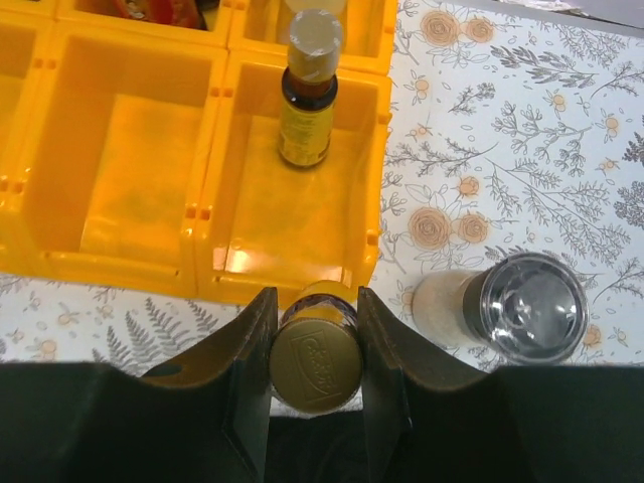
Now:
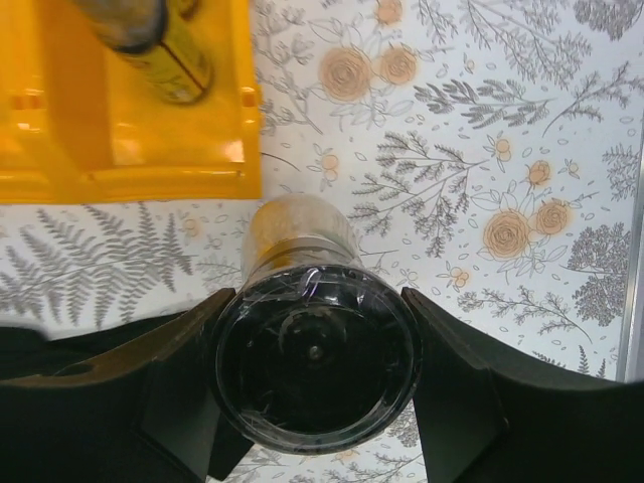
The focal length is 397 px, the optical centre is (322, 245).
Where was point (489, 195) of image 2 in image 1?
hidden
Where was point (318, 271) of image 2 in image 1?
moved
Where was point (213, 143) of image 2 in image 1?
[312, 266]
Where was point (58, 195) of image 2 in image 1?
[181, 289]
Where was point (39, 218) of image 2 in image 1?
[145, 306]
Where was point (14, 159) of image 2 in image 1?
[142, 252]
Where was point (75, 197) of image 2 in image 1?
[194, 293]
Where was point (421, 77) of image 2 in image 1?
[490, 239]
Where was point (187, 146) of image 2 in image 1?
[290, 265]
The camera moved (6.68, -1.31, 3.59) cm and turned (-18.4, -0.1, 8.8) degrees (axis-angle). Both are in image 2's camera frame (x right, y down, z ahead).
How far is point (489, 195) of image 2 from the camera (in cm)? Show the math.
Match in image 1: hidden, so can't triangulate
Depth ≈ 31.7 cm
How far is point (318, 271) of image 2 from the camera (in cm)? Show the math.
Match in image 1: it moved, so can't triangulate
Depth ≈ 10.6 cm
